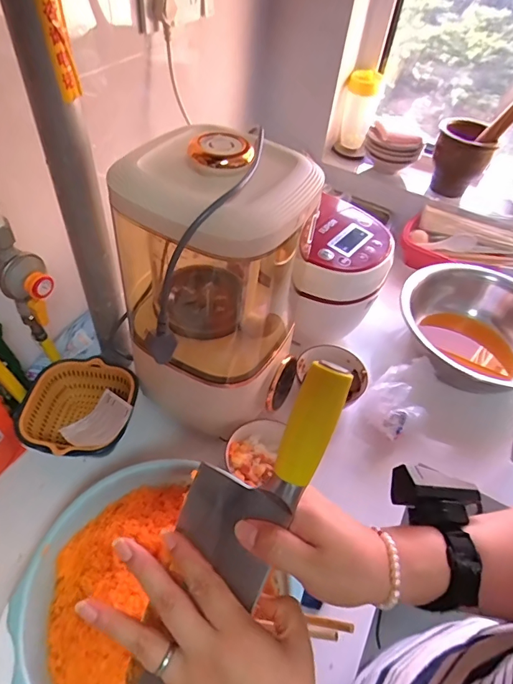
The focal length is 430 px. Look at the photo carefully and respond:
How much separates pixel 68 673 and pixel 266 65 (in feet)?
3.794

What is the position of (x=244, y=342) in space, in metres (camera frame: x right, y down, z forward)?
(-0.016, 0.001, 0.589)

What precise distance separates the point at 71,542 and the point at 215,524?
237 mm

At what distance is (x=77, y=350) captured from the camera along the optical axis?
0.745m

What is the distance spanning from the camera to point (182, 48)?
1121 mm

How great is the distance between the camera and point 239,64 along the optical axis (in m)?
1.055

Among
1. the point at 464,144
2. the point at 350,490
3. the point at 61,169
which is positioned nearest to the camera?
the point at 61,169

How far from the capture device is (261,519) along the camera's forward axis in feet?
1.005

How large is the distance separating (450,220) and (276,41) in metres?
0.572

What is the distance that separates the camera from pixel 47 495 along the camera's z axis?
588 mm

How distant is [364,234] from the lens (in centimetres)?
71.2

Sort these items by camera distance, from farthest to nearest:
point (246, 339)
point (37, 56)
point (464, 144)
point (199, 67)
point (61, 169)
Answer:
point (199, 67), point (464, 144), point (246, 339), point (61, 169), point (37, 56)

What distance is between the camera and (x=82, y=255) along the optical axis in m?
0.559

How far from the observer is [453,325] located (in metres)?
0.939

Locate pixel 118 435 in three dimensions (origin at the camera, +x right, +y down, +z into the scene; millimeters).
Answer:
(-184, 125, 575)

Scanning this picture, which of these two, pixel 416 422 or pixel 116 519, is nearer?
pixel 116 519

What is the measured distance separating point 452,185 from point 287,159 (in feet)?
2.528

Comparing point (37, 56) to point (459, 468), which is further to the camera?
point (459, 468)

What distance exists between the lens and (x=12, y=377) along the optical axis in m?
0.597

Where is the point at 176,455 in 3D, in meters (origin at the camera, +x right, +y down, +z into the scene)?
(-0.122, 0.173, 0.658)

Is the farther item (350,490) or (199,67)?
(199,67)

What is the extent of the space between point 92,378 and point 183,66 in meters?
0.956

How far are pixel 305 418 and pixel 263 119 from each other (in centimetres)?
106.7
